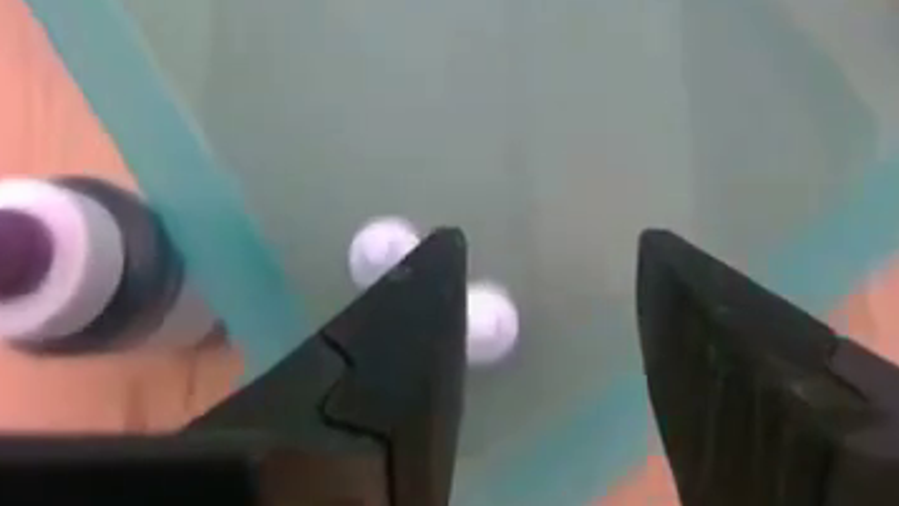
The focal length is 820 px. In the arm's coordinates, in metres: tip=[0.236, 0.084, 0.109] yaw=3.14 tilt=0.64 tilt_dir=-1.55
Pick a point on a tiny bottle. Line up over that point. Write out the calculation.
Tiny bottle: pixel (46, 260)
Going straight down, the gripper lands at: (531, 327)
Error right in the picture: about -0.084 m
Error up in the picture: about 0.006 m
Picture right, in the arm's axes = (cos(yaw), sin(yaw)) = (cos(3.14), sin(3.14)) = (-1.000, 0.002)
Picture up, in the arm's axes = (-sin(yaw), cos(yaw)) = (-0.002, -1.000)
Move = error right * picture right + error up * picture up = -0.084 * (-1.000, 0.002) + 0.006 * (-0.002, -1.000) = (0.084, -0.006) m
Target = tip + move = (0.236, 0.084) + (0.084, -0.006) = (0.320, 0.078) m
Distance to move = sqrt(0.084^2 + (-0.006)^2) = 0.084 m
Already lined up (within 0.02 m)? 0.084 >= 0.02, so no
